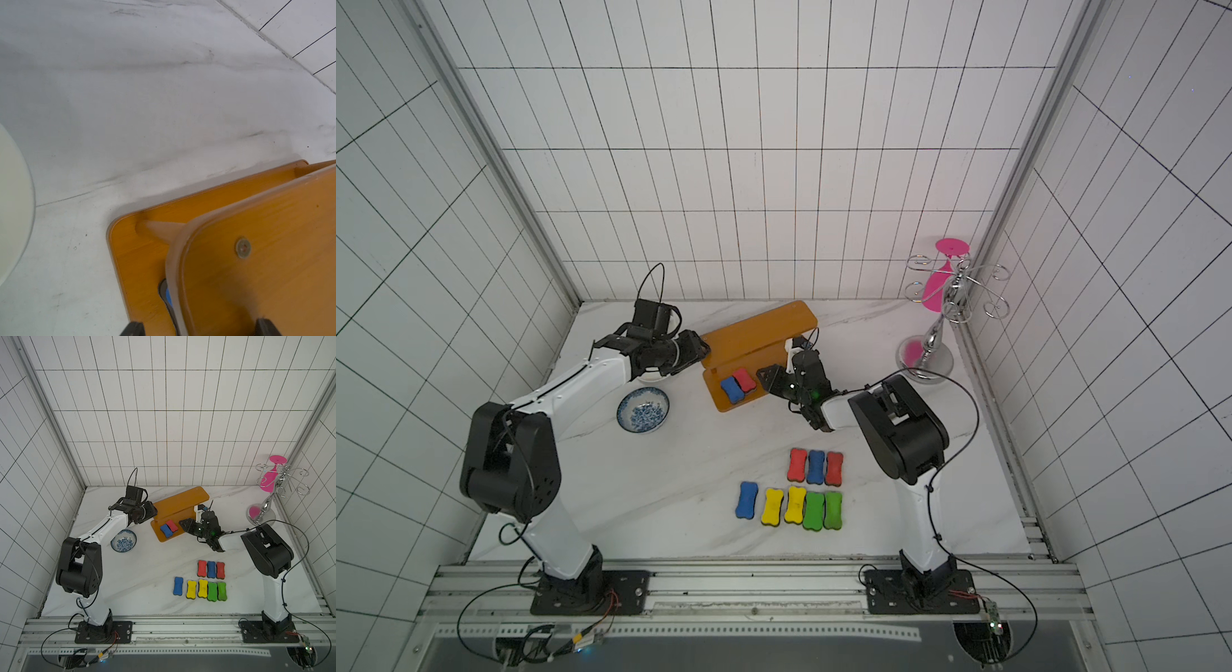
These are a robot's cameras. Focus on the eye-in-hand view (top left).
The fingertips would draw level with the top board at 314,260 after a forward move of 0.024 metres.
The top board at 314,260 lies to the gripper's right.
